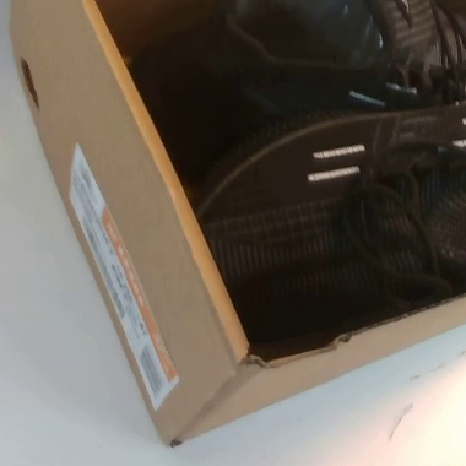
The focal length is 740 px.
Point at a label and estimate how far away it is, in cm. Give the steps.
Position in the image: (122, 277)
Edges: (72, 161), (166, 395)
Size in the image = √((166 − 72)² + (395 − 161)²) = 252 px
Real size ≈ 10.8 cm
Distance = focal length × real size ÷ size in the image = 740 × 10.8 ÷ 252 = 31.7 cm
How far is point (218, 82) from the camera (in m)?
0.344
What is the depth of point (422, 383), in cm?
40.7
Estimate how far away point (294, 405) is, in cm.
37.3
